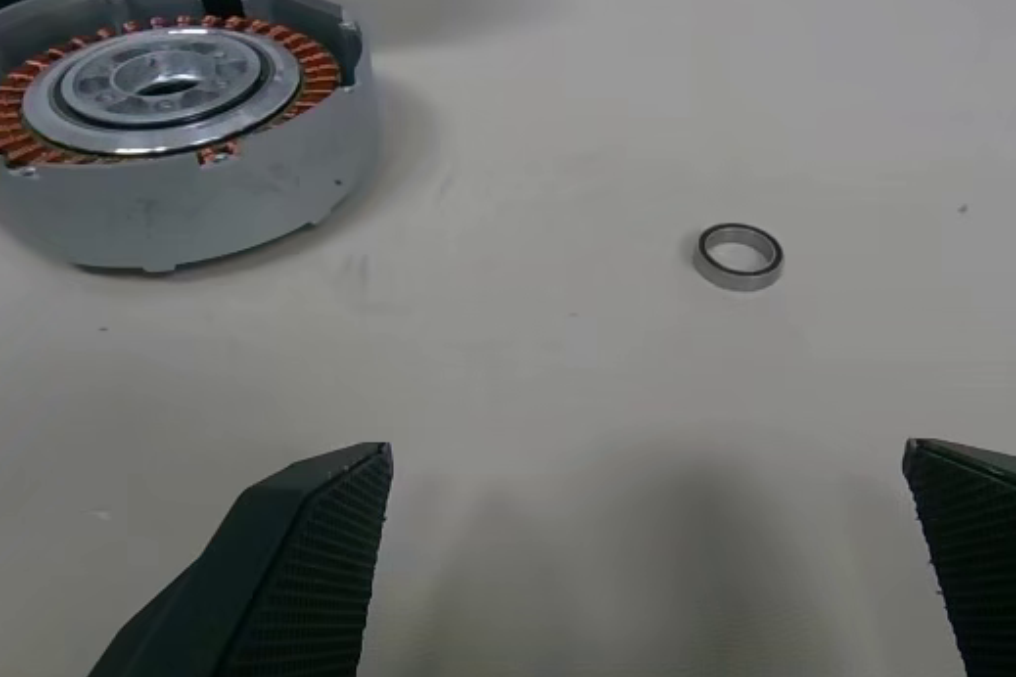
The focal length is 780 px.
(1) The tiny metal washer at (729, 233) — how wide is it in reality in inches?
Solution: The tiny metal washer at (729, 233) is roughly 0.8 in across.
